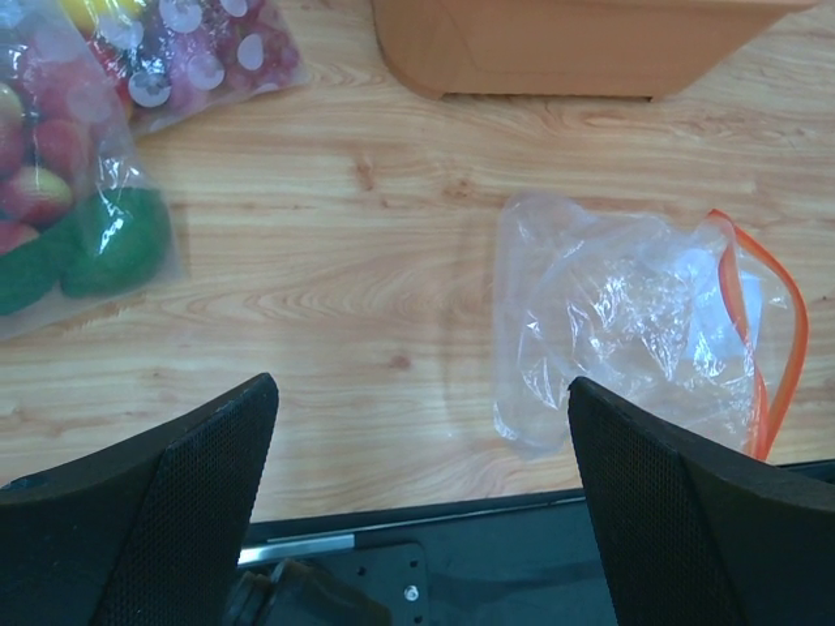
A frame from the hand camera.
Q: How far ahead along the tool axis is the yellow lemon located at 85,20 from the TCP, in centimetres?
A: About 28.3 cm
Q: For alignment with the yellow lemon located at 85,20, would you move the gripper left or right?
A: Left
